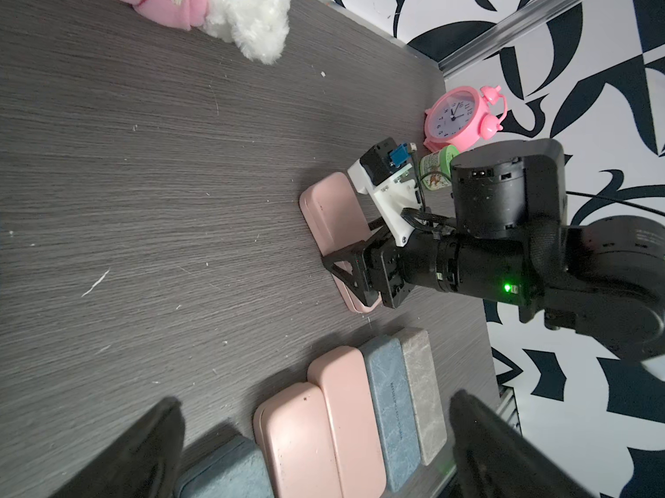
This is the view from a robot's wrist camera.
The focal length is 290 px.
How far does the blue-grey case seen at (382, 349) sit to either side of the jaws (millimetres)? No need to be exact. Say it as you would aloud.
Right eighty-eight millimetres.
how far do the fingers have to go forward to get to the blue-grey case seen at (382, 349)
Report lengths in millimetres. No need to be exact. Say it as you would aloud.
Two hundred eleven millimetres.
Which way must you shift to be aligned with the pink case seen at (330, 205): left or right?
Right.
What forward distance along the tool axis separates the fingertips from the pink case seen at (330, 205) (millimetres)? No need to be exact. Say it as you would aloud.
Two hundred sixty-seven millimetres.
